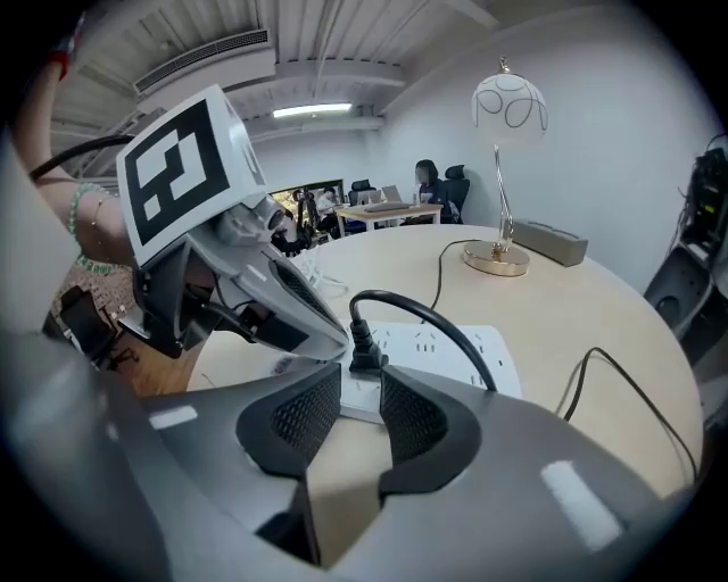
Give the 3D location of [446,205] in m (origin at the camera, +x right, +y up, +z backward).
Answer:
(0.850, 0.845, -1.607)

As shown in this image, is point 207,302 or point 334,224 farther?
point 334,224

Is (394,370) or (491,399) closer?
(491,399)

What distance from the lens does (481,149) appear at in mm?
1268

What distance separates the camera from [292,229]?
2063 mm

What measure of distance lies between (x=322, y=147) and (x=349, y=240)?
3712 millimetres

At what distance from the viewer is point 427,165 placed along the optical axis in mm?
1464

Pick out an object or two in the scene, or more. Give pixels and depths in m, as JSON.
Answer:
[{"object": "power strip", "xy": [423, 341], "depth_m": 0.143}]

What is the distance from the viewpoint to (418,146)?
2.037 metres

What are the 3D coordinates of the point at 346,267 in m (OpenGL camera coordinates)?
(-0.043, 0.041, -0.386)

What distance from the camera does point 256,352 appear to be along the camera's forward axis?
0.190 m

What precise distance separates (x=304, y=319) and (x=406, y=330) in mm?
98

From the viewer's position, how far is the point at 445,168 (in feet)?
5.856

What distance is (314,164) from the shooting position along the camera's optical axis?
3083 mm

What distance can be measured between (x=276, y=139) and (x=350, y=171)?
5.620 ft

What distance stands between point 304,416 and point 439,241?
0.520 m

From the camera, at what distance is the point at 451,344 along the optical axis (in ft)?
0.441

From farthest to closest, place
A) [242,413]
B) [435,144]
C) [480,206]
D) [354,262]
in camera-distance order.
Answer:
[435,144] → [480,206] → [354,262] → [242,413]
